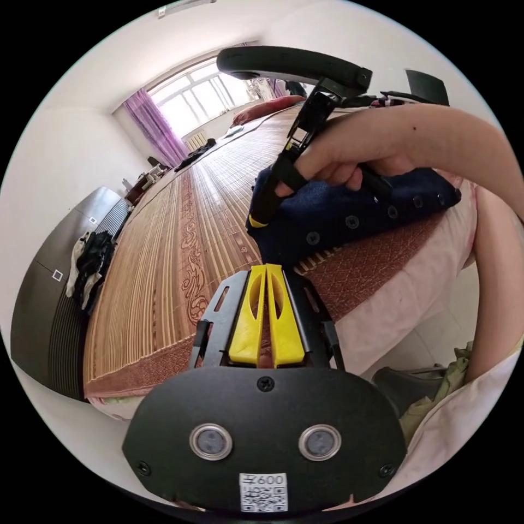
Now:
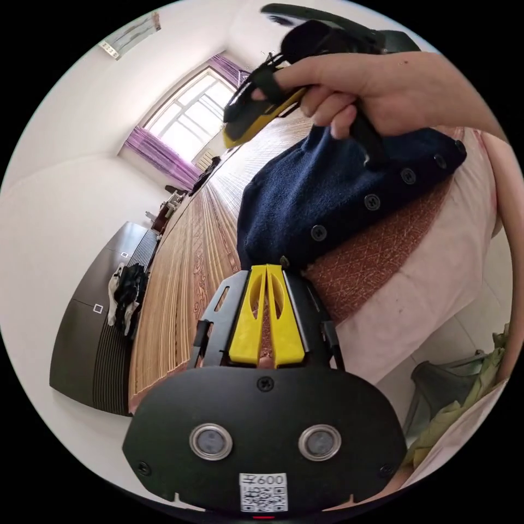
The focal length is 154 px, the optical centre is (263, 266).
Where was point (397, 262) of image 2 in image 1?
[403, 262]
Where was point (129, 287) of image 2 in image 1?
[94, 256]
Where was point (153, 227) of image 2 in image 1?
[127, 197]
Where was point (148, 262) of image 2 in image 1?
[116, 232]
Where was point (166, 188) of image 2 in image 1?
[149, 159]
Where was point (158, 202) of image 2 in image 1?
[137, 172]
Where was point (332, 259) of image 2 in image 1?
[352, 252]
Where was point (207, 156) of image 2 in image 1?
[198, 137]
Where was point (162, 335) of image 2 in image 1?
[132, 314]
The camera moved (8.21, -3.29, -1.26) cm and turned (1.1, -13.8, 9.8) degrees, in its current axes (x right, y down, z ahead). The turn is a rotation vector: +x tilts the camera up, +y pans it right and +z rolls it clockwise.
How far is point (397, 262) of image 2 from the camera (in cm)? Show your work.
In image 1: (403, 262)
Lens distortion: too large to triangulate
Depth ~ 12.5 cm
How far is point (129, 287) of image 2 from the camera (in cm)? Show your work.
In image 1: (94, 256)
Lens distortion: too large to triangulate
Depth ~ 85.6 cm
